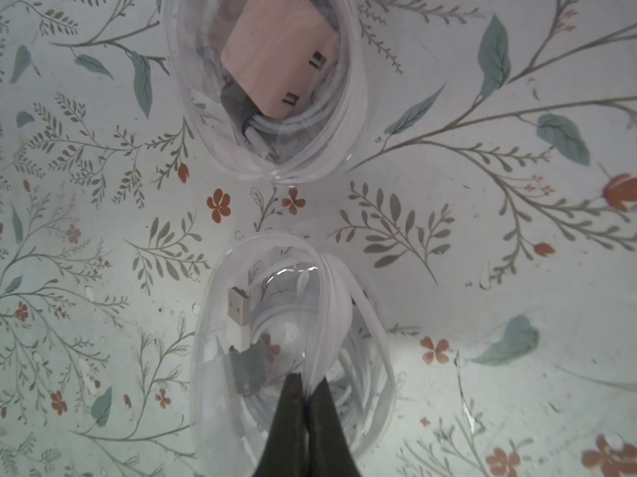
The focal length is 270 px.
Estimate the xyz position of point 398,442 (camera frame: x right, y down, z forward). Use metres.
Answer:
(0.036, 0.087, 0.122)

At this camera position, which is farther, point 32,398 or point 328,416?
point 32,398

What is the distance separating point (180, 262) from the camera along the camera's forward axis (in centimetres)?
15.8

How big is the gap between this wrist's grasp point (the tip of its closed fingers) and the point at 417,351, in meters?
0.051

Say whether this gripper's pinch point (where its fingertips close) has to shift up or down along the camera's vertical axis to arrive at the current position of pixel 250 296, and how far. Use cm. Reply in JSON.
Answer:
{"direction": "up", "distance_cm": 2.0}

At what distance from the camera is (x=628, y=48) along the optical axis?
0.093 m

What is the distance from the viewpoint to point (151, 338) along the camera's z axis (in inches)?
6.61

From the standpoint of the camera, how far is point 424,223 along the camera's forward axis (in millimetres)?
115

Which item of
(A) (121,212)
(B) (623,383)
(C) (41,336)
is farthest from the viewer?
(C) (41,336)

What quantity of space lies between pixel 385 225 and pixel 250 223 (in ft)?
0.229

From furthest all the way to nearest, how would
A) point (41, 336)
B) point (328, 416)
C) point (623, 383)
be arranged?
point (41, 336)
point (623, 383)
point (328, 416)

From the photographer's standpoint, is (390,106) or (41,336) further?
(41,336)

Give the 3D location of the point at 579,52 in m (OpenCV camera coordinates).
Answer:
(0.092, -0.062, 0.097)

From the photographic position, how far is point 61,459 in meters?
0.204

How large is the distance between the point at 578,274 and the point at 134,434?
256 millimetres

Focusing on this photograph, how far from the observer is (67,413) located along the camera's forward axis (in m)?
0.199

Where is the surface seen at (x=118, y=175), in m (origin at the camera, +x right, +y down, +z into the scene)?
(-0.130, -0.039, 0.171)

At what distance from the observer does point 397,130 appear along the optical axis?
117 mm

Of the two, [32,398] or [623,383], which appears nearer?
[623,383]

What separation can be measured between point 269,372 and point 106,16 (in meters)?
0.232

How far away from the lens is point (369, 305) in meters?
0.121

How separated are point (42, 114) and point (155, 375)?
0.199 meters

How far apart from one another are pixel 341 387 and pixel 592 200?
0.400 feet

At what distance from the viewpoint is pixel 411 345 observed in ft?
0.390

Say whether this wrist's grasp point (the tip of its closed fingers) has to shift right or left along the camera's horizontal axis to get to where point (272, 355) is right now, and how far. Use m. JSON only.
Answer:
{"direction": "left", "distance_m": 0.023}

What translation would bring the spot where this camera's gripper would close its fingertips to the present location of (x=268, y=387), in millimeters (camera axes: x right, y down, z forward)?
(-24, 26, 48)

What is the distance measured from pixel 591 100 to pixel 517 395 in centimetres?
10.5
